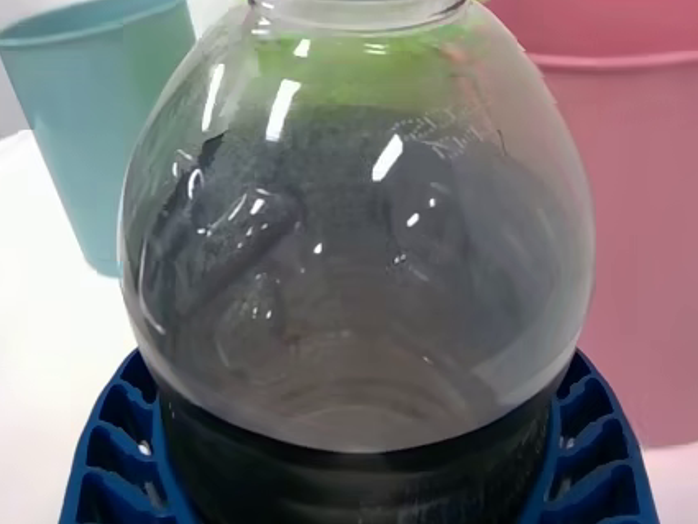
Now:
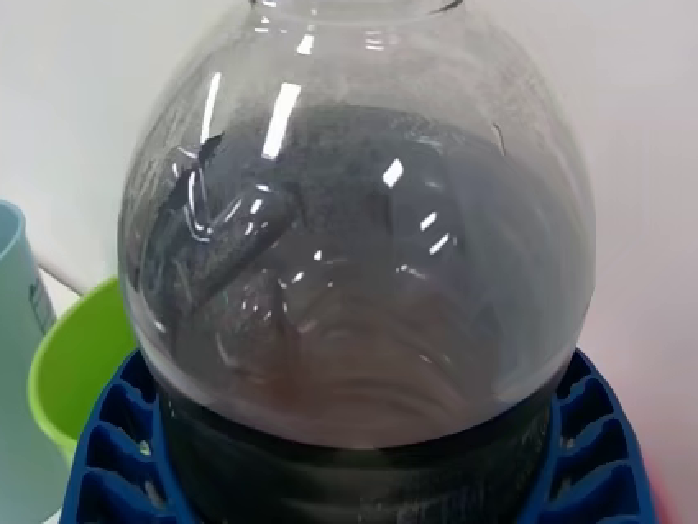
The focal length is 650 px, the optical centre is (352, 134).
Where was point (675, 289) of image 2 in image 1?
out of view
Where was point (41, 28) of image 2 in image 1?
out of view
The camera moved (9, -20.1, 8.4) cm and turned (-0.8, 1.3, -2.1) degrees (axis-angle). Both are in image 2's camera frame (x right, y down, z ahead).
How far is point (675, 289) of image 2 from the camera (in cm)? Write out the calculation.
Same point in image 1: out of view, so can't triangulate
Depth by eye ≈ 26.7 cm
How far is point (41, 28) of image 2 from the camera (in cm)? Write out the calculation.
Same point in image 1: out of view, so can't triangulate
Depth by eye ≈ 53.6 cm
